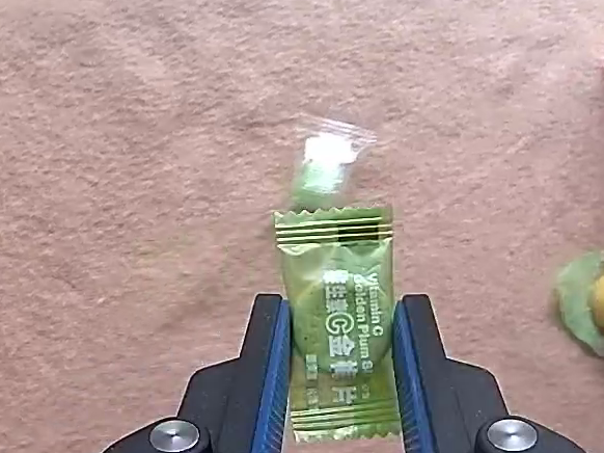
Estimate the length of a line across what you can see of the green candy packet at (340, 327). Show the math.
True size ≈ 4.7 cm
Edges: (332, 208), (348, 438)
Size in pixels = sqrt((348 - 332)^2 + (438 - 208)^2) = 231 px
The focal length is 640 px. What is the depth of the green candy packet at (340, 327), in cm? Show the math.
Depth = focal length * true size / size in pixels = 640 * 4.7 / 231 = 13.0 cm
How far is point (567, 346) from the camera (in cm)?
20.7
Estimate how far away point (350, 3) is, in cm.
23.8
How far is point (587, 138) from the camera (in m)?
0.25
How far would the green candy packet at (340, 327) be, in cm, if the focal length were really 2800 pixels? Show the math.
Depth = focal length * true size / size in pixels = 2800 * 4.7 / 231 = 57.0 cm
